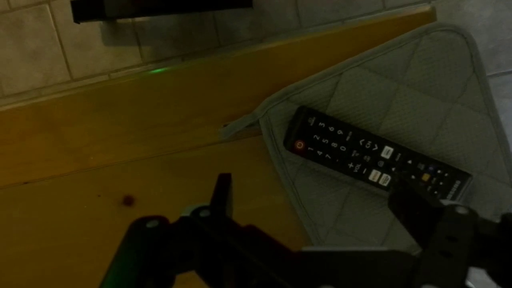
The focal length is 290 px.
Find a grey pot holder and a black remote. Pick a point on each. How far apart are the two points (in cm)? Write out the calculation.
Grey pot holder: at (431, 91), depth ≈ 28.4 cm
Black remote: at (360, 147), depth ≈ 27.0 cm
Difference across the image ≈ 9.1 cm
Depth difference = 28.4 - 27.0 = 1.4 cm
Total distance = sqrt(difference across the image^2 + depth difference^2) = sqrt(9.1^2 + 1.4^2) = 9.2 cm
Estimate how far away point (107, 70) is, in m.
1.216
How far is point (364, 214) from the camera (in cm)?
30.4
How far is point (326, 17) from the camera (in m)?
1.125
